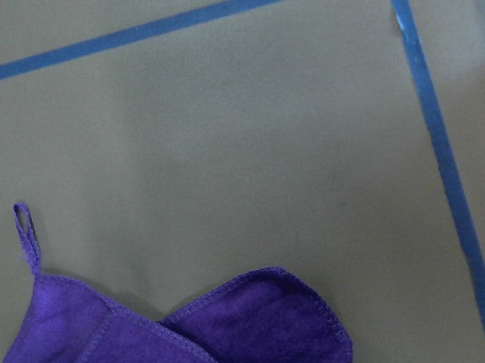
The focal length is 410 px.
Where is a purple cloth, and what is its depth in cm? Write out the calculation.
Position in the image: (255, 355)
Opposite edges: (26, 316), (350, 342)
Size in the image = √((350 − 26)² + (342 − 316)²) = 325 px
True size ≈ 19.4 cm
Depth = focal length × true size ÷ size in the image = 410 × 19.4 ÷ 325 = 24.5 cm
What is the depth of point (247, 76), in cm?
25.7
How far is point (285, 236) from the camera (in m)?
0.25
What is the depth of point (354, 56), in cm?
25.0
